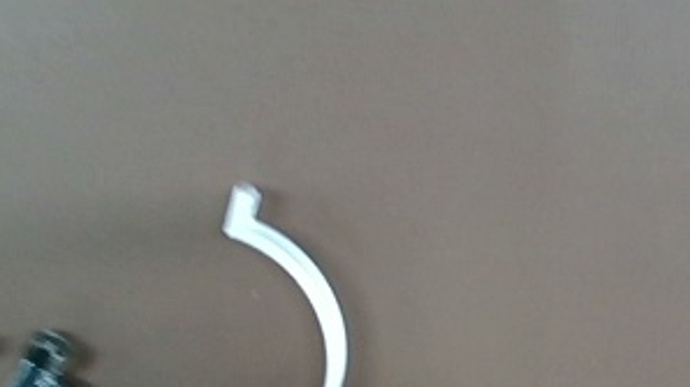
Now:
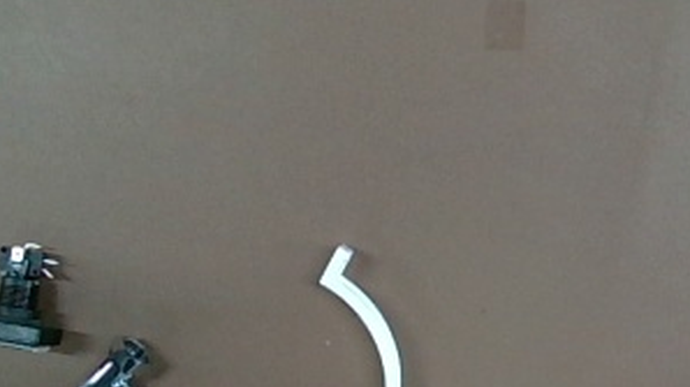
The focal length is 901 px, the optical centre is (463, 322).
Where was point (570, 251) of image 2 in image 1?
[498, 143]
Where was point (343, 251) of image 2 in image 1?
[244, 193]
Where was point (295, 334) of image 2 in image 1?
[217, 293]
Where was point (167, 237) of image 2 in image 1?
[55, 214]
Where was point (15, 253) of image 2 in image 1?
out of view
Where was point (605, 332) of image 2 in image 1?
[555, 226]
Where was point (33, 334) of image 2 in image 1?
out of view
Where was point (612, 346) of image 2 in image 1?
[565, 240]
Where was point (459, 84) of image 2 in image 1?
out of view
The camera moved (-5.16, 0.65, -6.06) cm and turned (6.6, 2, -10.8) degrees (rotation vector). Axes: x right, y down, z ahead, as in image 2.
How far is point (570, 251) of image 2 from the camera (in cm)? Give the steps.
Same point in image 1: (498, 143)
Lens distortion: small
With the camera's turn undone = (498, 143) rotated by (-6.6, -2, 10.8) degrees = (489, 255)
Shift in x = 489 - 570 = -81 px
Pixels from centre = 489 - 463 = 26 px
Depth = (focal length · move right - pixels from centre · move ahead) / shift = (901 · (-5.16) - 26 · (-6.06)) / (-81) = (-4649.16 - (-157.56)) / (-81) = -4491.6 / (-81) = 55.5 cm
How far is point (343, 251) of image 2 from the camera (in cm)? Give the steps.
Same point in image 1: (244, 193)
Lens distortion: small
With the camera's turn undone = (244, 193) rotated by (-6.6, -2, 10.8) degrees = (232, 255)
Shift in x = 232 - 343 = -111 px
Pixels from centre = 232 - 463 = -231 px
Depth = (focal length · move right - pixels from centre · move ahead) / shift = (901 · (-5.16) - (-231) · (-6.06)) / (-111) = (-4649.16 - 1399.86) / (-111) = -6049.02 / (-111) = 54.5 cm
